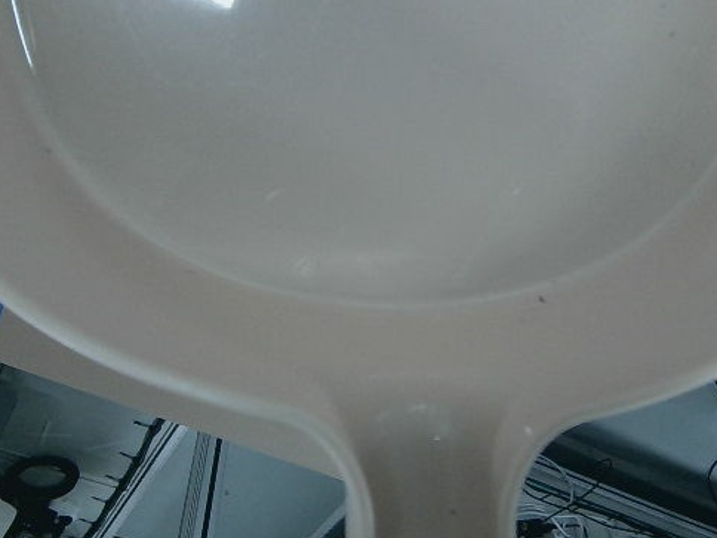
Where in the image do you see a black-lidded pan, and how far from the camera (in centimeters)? not in this picture
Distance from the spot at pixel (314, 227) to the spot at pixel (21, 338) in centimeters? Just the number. 36.4
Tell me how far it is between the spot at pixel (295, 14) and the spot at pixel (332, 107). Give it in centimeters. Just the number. 2.5
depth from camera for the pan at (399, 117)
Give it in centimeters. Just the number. 18.4
